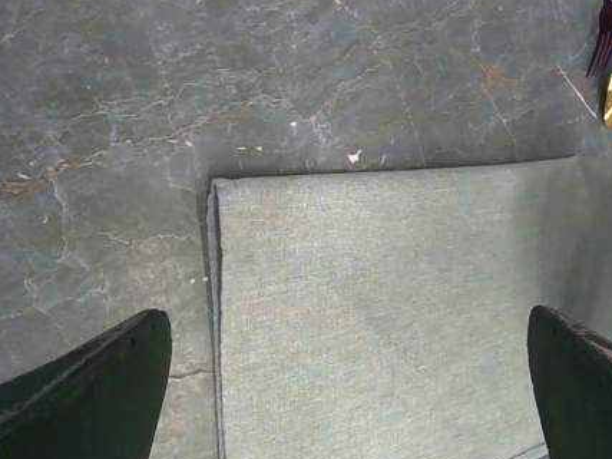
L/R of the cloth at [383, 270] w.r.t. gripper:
Right
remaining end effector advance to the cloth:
16 cm
